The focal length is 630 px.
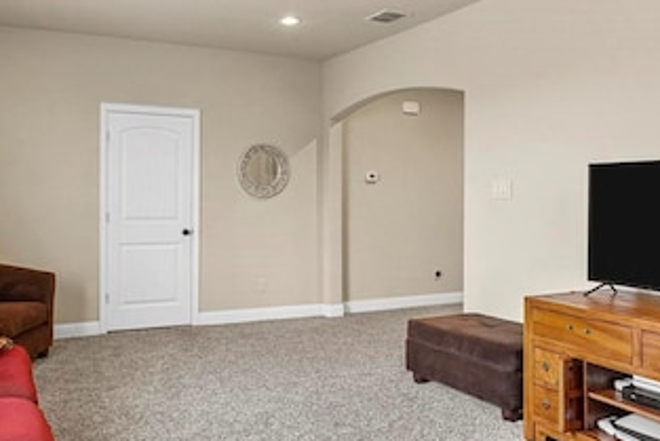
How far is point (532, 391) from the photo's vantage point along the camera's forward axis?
3.38 meters

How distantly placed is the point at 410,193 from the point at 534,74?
310cm

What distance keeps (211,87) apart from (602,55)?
3.42m

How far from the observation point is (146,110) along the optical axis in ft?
18.0

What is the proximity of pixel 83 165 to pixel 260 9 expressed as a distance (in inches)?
83.2

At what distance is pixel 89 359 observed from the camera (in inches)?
181

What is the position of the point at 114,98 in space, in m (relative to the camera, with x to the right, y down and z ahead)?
(-1.93, -1.10, 5.36)

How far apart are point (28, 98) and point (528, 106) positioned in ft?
12.9

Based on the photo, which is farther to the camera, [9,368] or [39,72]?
[39,72]

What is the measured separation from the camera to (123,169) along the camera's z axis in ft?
17.9

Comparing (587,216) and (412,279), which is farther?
(412,279)

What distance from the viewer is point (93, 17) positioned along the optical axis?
4.68 metres

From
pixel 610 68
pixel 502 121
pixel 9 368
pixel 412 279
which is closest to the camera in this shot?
pixel 9 368

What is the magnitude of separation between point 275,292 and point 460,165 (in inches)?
108

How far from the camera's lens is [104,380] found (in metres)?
4.10

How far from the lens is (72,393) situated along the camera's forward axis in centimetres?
381

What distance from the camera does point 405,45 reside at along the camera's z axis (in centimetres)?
521

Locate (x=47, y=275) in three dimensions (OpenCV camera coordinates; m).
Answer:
(-2.16, 0.41, 4.59)

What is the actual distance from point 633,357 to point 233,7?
3.33 meters

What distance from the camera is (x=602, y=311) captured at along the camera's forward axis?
3.05 metres

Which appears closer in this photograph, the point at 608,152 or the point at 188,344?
the point at 608,152

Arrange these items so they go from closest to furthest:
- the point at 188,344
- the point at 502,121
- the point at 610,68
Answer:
the point at 610,68 → the point at 502,121 → the point at 188,344

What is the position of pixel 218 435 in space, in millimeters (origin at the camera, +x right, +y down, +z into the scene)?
(-591, 1099, 3255)
